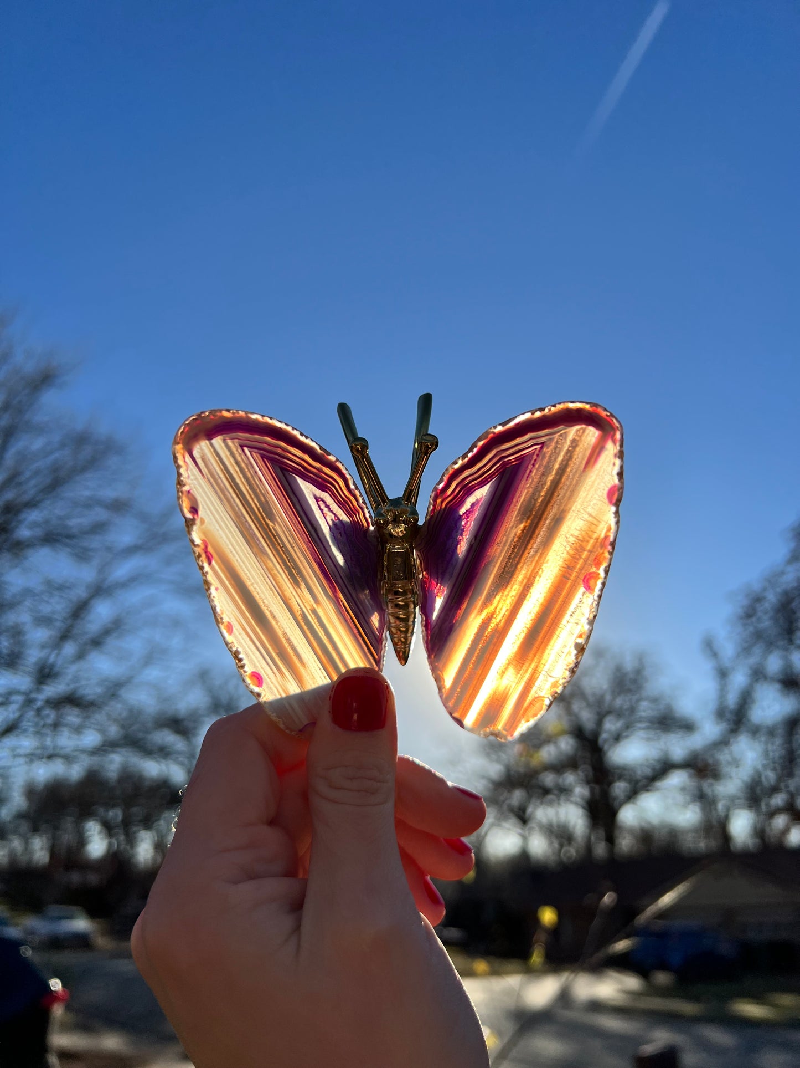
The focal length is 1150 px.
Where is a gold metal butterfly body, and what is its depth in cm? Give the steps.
Pixel: (395, 524)
Edge pixels: (403, 662), (421, 397)
Size in pixels = √((421 - 403)² + (662 - 397)²) = 266 px
Actual size ≈ 6.6 cm
Distance = focal length · actual size / size in pixels = 1150 · 6.6 / 266 = 28.5 cm
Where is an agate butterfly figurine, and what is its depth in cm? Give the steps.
Pixel: (400, 566)
Edge pixels: (192, 543), (608, 566)
Size in pixels = √((608 - 192)² + (566 - 543)²) = 417 px
Actual size ≈ 10.6 cm
Distance = focal length · actual size / size in pixels = 1150 · 10.6 / 417 = 29.2 cm
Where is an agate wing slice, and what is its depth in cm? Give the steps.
Pixel: (520, 563)
Edge pixels: (471, 730), (561, 406)
Size in pixels = √((561 - 471)² + (730 - 406)²) = 336 px
Actual size ≈ 8.6 cm
Distance = focal length · actual size / size in pixels = 1150 · 8.6 / 336 = 29.4 cm
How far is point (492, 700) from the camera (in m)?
0.304
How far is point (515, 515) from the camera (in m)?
0.292
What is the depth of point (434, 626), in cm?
30.4
